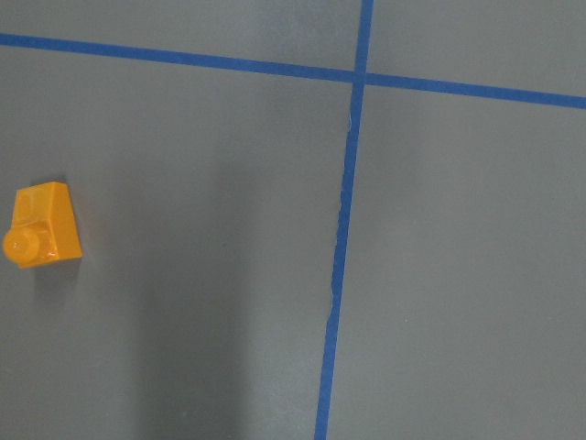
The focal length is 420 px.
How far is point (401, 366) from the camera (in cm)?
35.6
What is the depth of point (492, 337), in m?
0.357
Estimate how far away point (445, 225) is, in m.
0.358
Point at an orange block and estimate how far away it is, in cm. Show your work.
Location: (41, 237)
Opposite edges: (8, 232), (73, 218)
Apparent size = √((73 - 8)² + (232 - 218)²) = 66 px
True size ≈ 5.1 cm
Distance = focal length · true size / apparent size = 420 · 5.1 / 66 = 32.5 cm
